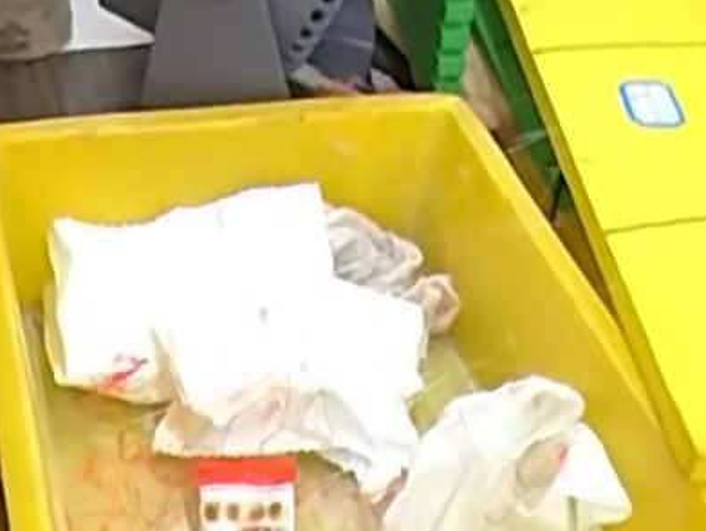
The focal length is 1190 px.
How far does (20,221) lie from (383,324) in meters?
0.128

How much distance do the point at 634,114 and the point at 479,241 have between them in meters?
0.071

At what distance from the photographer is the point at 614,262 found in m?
0.364

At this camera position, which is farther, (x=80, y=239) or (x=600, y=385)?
(x=80, y=239)

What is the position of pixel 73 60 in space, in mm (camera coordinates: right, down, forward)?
(-137, -100, 585)

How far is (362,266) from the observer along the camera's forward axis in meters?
0.439

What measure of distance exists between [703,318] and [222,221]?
169 mm

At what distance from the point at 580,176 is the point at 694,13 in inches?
5.14

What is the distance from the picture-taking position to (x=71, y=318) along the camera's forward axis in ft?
1.294

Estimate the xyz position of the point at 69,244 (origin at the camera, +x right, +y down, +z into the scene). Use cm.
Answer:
(-9.7, -0.7, 40.8)

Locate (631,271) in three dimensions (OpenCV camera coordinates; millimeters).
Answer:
(83, 2, 362)

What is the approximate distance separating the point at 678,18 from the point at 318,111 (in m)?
0.157

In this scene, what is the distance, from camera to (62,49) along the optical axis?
22.86 inches

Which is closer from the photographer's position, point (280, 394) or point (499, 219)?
point (280, 394)

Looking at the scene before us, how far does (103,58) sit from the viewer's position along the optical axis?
0.591 metres

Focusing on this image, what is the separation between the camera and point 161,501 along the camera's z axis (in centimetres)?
36.7

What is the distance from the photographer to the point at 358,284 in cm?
42.8

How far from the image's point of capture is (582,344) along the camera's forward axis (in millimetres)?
359

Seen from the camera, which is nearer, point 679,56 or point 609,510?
point 609,510

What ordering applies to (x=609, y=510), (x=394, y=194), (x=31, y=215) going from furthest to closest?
(x=394, y=194), (x=31, y=215), (x=609, y=510)

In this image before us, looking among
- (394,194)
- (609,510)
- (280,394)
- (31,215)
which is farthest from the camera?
(394,194)

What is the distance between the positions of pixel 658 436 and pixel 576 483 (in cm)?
2.5

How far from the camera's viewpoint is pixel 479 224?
415 millimetres
